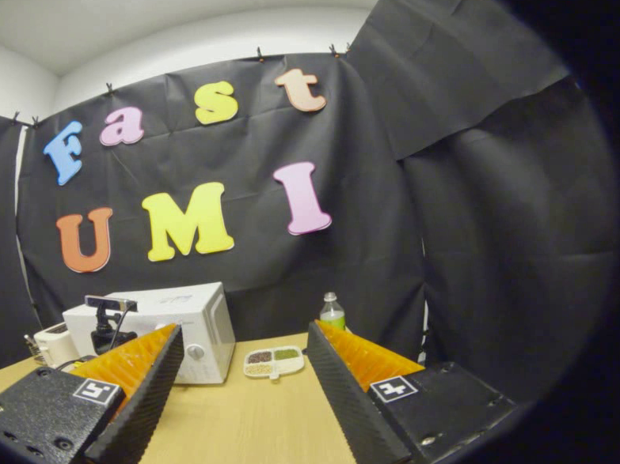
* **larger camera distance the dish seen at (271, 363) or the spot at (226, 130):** the spot at (226, 130)
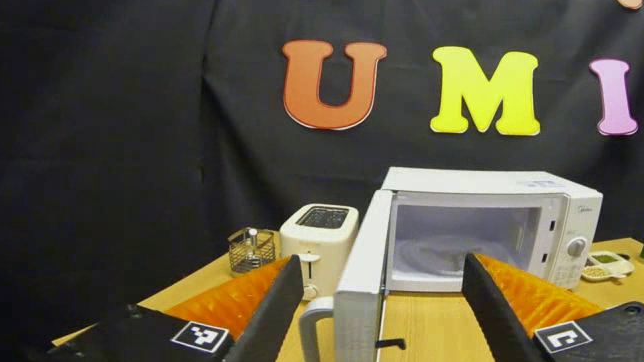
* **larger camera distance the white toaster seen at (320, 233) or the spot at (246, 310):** the white toaster seen at (320, 233)
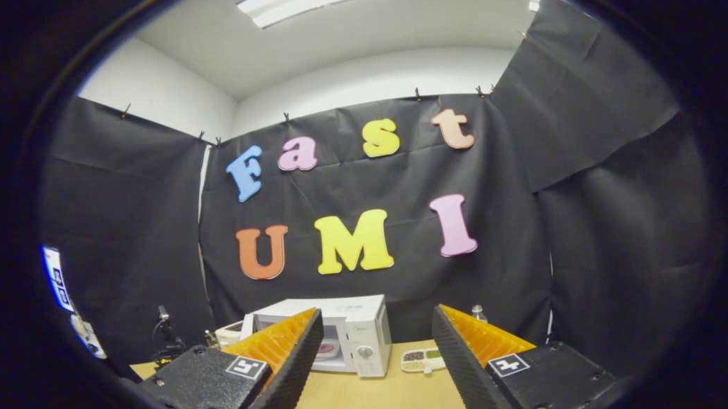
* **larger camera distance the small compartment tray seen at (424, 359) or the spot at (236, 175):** the spot at (236, 175)
